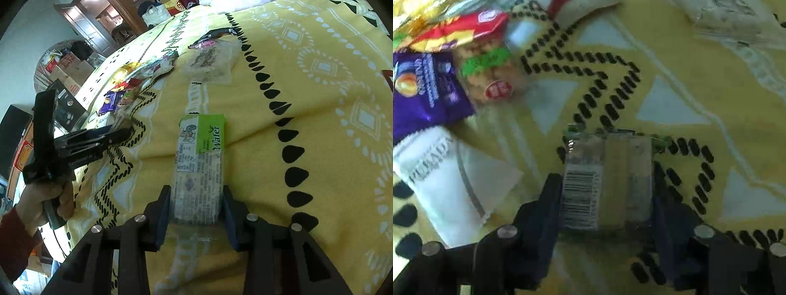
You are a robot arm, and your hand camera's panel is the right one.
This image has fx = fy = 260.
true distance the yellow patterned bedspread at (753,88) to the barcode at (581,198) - 128 millimetres
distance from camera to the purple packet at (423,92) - 124 millimetres
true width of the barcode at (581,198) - 15 millimetres
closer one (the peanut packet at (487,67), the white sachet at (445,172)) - the white sachet
